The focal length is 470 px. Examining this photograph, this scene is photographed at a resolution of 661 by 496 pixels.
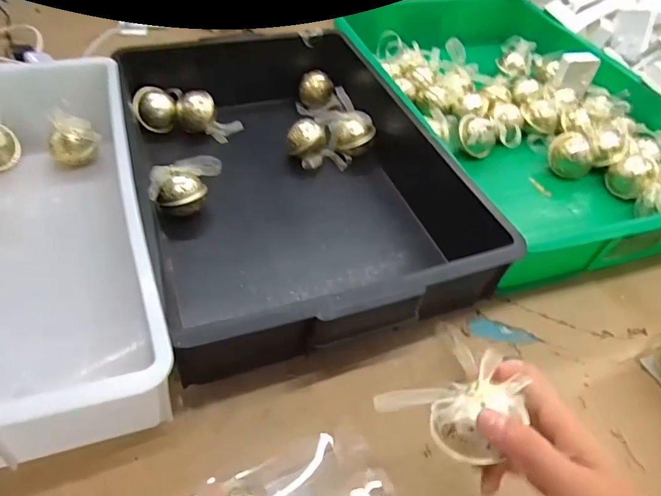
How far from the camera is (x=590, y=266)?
0.555 meters

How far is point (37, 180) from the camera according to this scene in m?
0.588

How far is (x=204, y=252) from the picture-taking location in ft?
1.783

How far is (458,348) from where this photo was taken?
473 millimetres

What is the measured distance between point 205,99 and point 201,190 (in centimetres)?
17.8

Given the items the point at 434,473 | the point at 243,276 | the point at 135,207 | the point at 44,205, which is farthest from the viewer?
the point at 44,205

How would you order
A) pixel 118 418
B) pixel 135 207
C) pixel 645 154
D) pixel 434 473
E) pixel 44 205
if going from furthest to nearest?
pixel 645 154 > pixel 44 205 > pixel 135 207 > pixel 434 473 > pixel 118 418

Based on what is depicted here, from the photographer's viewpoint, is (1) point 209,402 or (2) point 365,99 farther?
(2) point 365,99

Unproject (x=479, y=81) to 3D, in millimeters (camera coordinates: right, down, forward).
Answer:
(240, -269, 759)

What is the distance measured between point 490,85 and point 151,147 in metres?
0.533

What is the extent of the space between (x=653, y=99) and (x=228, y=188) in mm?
630

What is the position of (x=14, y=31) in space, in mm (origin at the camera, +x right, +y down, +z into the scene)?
(-594, -407, 862)

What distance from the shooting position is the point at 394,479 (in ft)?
1.279

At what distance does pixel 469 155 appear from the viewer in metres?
0.696

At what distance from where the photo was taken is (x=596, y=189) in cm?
68.6

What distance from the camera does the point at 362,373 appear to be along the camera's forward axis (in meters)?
0.460

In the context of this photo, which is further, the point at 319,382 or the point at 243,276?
the point at 243,276

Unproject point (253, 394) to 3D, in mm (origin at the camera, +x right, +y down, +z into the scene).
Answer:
(-72, 138, 437)

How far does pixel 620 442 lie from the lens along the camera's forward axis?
42.9 cm

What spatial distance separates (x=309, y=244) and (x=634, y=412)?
37.1 centimetres

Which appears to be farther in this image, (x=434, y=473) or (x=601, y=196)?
(x=601, y=196)

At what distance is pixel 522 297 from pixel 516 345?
0.067 m

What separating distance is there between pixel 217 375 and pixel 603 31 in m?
0.850
